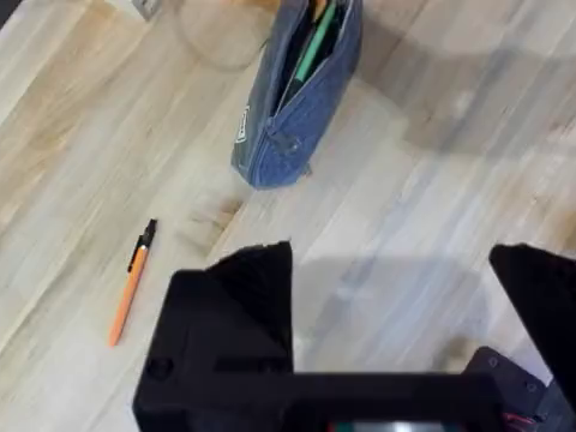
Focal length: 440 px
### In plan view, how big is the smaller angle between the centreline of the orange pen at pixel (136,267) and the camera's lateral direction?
74 deg

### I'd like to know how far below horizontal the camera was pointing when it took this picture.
78 deg

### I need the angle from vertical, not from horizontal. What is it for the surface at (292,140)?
17 deg

